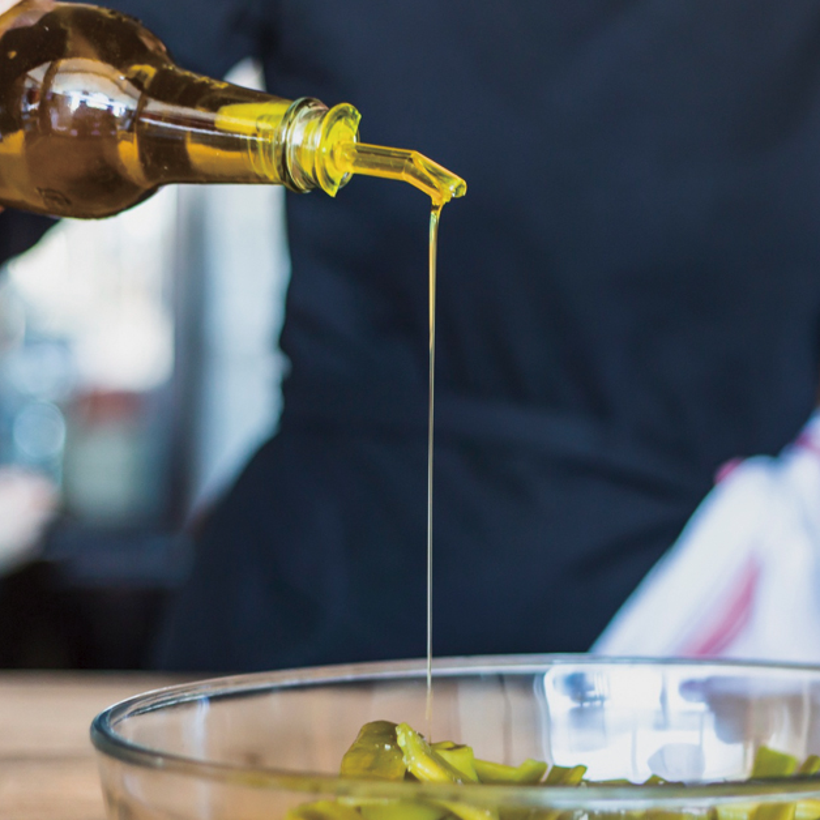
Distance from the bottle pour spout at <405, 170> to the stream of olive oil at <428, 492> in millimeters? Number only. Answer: 90
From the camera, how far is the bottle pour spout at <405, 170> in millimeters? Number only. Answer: 483
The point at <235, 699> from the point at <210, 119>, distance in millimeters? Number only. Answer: 165
